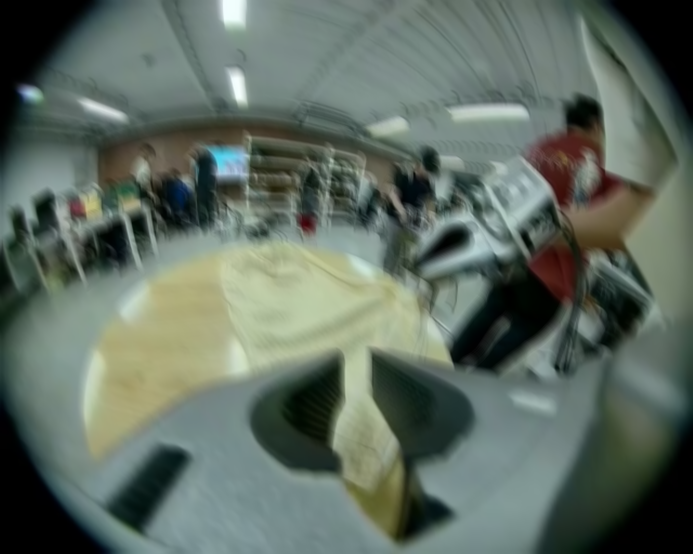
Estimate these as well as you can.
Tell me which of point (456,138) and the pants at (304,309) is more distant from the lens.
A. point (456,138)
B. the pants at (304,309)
A
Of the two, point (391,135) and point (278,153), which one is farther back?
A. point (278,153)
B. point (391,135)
B
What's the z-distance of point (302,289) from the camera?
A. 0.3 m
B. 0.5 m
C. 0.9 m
A
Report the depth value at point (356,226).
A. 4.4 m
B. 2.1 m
A
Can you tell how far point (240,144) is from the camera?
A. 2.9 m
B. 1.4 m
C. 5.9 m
A
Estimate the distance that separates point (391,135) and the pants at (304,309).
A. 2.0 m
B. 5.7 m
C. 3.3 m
B
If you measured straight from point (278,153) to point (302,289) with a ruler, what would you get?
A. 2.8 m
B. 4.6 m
B
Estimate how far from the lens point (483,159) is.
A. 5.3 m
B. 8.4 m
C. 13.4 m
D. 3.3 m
D
